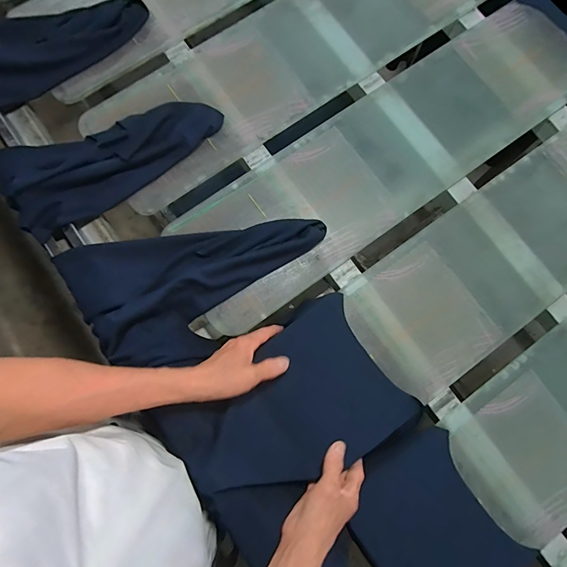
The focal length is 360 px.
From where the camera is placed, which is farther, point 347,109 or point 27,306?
point 27,306

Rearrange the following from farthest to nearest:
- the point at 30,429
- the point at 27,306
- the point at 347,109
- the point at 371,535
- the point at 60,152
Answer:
the point at 27,306 → the point at 347,109 → the point at 60,152 → the point at 371,535 → the point at 30,429

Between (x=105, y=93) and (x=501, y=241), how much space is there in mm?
667

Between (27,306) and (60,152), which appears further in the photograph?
(27,306)

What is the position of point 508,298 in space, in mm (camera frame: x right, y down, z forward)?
(332, 22, 531)

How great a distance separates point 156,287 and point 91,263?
3.60 inches

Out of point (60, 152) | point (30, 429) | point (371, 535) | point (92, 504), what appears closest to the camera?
point (92, 504)

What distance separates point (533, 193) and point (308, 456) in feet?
1.705

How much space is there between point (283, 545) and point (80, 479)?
0.245m

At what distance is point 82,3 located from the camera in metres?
0.613

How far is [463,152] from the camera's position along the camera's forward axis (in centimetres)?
57.8

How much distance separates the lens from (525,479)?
1.569 feet

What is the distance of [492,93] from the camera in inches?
24.02

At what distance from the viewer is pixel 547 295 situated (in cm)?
52.6

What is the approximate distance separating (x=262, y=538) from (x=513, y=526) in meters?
0.332

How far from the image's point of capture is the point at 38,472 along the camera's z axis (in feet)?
0.786

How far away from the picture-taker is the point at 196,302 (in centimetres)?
50.9

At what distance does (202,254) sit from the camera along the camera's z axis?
52.1 centimetres

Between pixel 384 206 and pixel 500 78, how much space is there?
1.020 ft

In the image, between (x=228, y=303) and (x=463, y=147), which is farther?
(x=463, y=147)

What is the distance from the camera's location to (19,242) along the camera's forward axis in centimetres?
134.3

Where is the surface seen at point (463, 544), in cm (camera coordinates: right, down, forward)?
(23.7, 34.4, 46.7)

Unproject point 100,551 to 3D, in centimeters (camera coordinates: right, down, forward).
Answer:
(-12.3, 18.0, 24.2)
